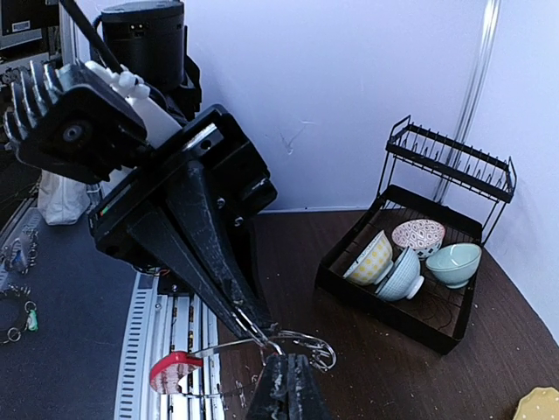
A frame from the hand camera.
Looking at the spot at pixel [79, 154] and the spot at pixel [88, 258], the one further back is the spot at pixel [88, 258].
The Euclidean distance from the spot at pixel [79, 154] to the spot at pixel [88, 258] measures 572 mm.
Looking through the camera, the spot at pixel [403, 56] is about 623 mm away.
The estimated depth of the spot at pixel [496, 402] from the camera is 340 mm.
